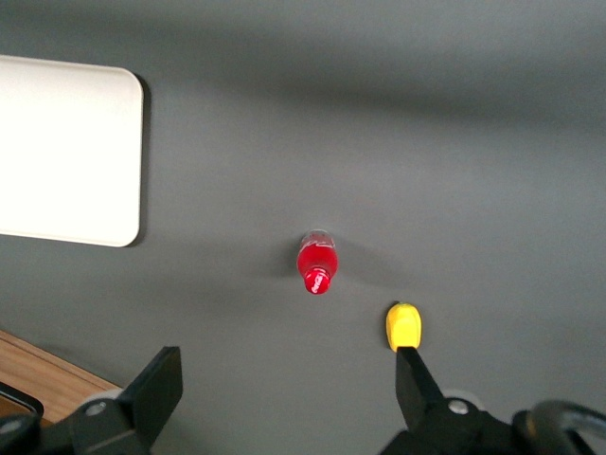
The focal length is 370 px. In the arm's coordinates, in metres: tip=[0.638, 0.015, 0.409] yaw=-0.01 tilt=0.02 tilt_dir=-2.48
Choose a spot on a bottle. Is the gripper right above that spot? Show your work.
Bottle: pixel (316, 261)
Spot straight below the gripper: (307, 224)
Gap right in the image: about 0.013 m
Gap up in the image: about -0.022 m
Image right, in the arm's axes = (cos(yaw), sin(yaw)) = (cos(-0.01), sin(-0.01)) = (1.000, -0.010)
Image up, in the arm's axes = (-sin(yaw), cos(yaw)) = (0.010, 1.000)
Move = gap right * image right + gap up * image up = 0.013 * (1.000, -0.010) + (-0.022) * (0.010, 1.000) = (0.013, -0.022) m
Goal = tip + move = (0.638, 0.015) + (0.013, -0.022) = (0.651, -0.007) m
Distance to move = sqrt(0.013^2 + (-0.022)^2) = 0.026 m
Lined up (within 0.02 m)? 0.026 >= 0.02, so no
